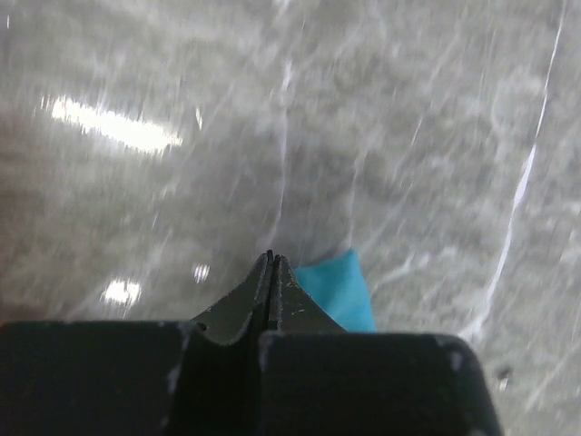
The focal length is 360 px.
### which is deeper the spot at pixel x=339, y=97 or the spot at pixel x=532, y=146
The spot at pixel x=532, y=146

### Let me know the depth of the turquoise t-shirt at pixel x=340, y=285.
159 millimetres

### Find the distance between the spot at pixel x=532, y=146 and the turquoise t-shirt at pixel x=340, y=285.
121 millimetres

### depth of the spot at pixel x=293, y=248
155 millimetres

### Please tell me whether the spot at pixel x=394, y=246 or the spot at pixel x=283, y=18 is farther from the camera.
The spot at pixel x=394, y=246

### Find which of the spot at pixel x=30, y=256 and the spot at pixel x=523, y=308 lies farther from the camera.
The spot at pixel x=523, y=308

